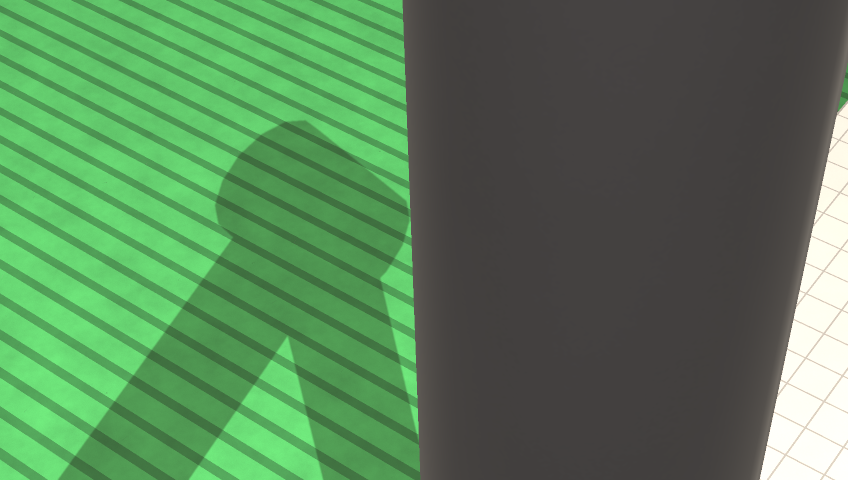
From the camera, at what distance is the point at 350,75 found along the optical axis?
230.3cm

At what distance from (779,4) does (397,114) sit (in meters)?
2.094

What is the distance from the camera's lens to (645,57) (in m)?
0.153

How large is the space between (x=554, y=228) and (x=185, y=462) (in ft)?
5.512

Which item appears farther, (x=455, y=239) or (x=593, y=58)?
(x=455, y=239)

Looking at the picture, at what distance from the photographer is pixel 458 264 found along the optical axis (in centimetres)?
18.5

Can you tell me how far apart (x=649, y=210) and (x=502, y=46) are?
0.080ft

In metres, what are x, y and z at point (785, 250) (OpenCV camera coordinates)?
(0.042, 0.001, 0.183)

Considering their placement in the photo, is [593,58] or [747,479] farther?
[747,479]

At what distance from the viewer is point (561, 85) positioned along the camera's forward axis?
0.157 meters

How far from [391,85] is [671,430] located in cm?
210.6

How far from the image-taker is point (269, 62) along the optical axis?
2.329 m

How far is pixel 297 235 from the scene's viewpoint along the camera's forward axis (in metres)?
2.068

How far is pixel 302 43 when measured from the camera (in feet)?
7.743

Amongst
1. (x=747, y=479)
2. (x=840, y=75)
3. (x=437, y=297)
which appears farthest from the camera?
(x=747, y=479)

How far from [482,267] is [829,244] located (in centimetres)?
66.9

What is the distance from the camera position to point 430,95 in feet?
0.568

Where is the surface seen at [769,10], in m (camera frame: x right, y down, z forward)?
(0.033, -0.022, 0.151)

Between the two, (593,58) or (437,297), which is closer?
(593,58)

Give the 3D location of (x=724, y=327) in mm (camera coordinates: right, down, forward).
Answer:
(35, 10, 183)

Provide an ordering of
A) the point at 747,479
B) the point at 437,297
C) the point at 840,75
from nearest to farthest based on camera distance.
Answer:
the point at 840,75
the point at 437,297
the point at 747,479

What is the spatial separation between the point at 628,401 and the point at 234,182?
6.488 ft

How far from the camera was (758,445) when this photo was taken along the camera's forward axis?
214 millimetres
